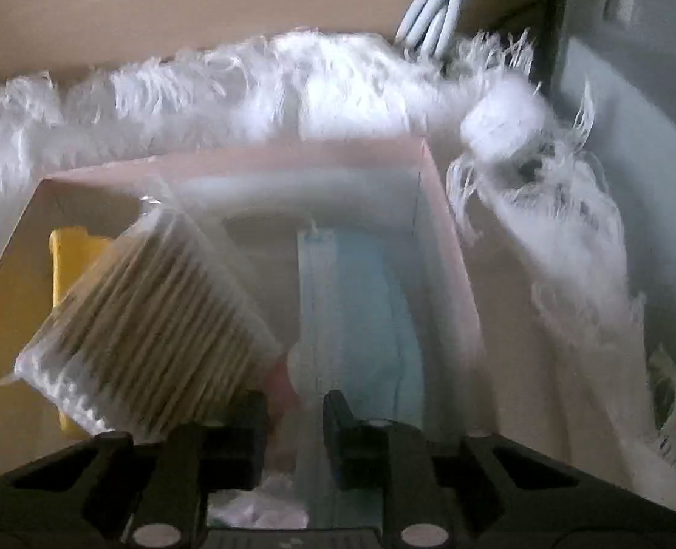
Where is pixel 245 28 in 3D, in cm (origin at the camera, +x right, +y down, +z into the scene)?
(-5.2, -15.0, 24.4)

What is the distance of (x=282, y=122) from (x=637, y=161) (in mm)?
196

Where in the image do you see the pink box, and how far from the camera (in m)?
(452, 256), 0.159 m

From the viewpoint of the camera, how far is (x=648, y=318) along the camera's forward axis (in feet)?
0.46

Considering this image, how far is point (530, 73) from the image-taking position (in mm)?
208

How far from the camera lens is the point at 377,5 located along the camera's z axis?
24.0cm

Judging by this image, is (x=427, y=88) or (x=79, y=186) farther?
(x=427, y=88)

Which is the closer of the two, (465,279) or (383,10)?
(465,279)

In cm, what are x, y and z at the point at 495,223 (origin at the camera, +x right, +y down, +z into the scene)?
(5.9, -1.9, 16.2)

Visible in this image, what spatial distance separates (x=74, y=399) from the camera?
0.09 metres

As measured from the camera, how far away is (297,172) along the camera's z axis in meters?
0.21

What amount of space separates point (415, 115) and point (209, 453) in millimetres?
200

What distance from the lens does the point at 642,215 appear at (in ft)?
0.49

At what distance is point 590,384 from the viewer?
0.13 meters

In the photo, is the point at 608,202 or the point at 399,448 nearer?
the point at 399,448

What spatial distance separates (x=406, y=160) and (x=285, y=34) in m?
0.12

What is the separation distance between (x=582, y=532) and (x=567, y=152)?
145mm

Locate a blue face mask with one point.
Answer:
(358, 311)

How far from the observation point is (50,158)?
0.762 feet
